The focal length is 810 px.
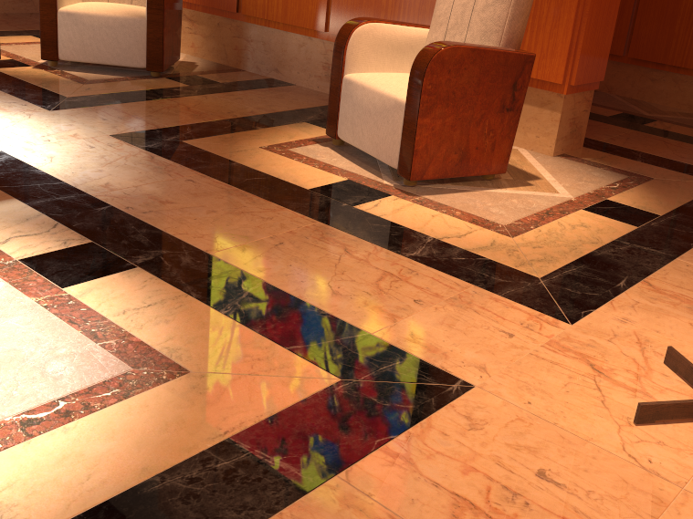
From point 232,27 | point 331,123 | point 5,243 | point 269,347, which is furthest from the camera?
point 232,27

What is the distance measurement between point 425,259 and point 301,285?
1.59ft

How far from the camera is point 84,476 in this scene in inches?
59.6

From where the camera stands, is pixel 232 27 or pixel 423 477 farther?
pixel 232 27

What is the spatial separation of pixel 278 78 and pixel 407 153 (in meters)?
2.20

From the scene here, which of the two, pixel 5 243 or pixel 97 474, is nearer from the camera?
pixel 97 474

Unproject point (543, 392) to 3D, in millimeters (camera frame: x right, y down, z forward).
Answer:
(472, 318, 1943)

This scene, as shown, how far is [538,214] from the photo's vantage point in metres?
3.19

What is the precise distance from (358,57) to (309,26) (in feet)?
4.51

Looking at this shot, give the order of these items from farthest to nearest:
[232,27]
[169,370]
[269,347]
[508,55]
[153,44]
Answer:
1. [232,27]
2. [153,44]
3. [508,55]
4. [269,347]
5. [169,370]

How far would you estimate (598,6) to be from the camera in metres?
3.83

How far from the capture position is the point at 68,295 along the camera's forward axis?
7.11 ft

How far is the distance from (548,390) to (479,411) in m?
0.22

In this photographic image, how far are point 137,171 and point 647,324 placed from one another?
1.97m

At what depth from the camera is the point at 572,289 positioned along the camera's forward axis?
2.53m

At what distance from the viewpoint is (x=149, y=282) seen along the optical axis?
2.29 metres

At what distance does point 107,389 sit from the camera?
178 centimetres

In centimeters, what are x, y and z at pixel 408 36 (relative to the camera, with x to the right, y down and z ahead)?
(29, -104, 374)

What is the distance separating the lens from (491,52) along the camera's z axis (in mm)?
3245

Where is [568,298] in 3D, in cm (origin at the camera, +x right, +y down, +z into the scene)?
(68, 12, 247)

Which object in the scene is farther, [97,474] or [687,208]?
[687,208]

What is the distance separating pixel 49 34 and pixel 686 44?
420cm

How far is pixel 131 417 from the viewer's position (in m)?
1.70
